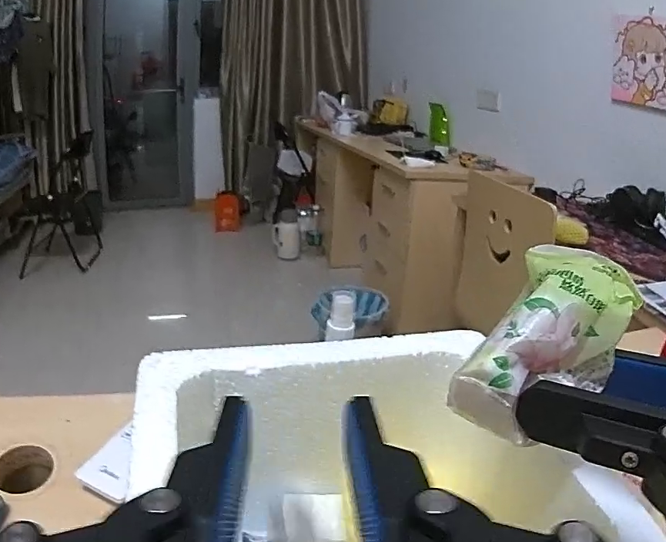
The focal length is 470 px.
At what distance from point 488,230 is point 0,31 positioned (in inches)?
100.10

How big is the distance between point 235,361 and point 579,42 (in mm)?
1745

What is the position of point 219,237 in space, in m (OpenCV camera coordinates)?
(-0.738, -0.224, 3.044)

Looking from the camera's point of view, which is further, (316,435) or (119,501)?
(119,501)

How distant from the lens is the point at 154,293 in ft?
7.375

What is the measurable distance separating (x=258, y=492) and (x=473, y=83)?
89.36 inches

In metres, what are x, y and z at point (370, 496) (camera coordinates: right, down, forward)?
(0.008, 0.042, 0.082)

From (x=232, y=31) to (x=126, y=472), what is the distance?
133.57 inches

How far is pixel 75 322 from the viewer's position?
1.910 metres

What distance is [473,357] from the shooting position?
0.417 feet

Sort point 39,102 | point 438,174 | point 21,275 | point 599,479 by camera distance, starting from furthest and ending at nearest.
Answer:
point 39,102 > point 21,275 > point 438,174 > point 599,479

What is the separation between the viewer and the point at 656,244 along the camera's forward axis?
1036 mm

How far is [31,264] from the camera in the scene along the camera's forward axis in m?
2.430

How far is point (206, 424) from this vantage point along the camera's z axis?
0.204 metres

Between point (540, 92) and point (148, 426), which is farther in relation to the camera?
point (540, 92)

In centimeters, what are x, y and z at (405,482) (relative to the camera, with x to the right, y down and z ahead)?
(1.5, 4.1, 8.5)

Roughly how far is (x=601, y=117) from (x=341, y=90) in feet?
7.758

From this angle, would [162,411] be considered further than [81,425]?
No

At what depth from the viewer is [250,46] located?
3.129 metres

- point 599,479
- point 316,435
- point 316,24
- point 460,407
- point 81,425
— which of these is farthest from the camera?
point 316,24

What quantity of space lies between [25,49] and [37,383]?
2.198m

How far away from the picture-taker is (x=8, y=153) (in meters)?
2.538

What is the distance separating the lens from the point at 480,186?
112.7 centimetres
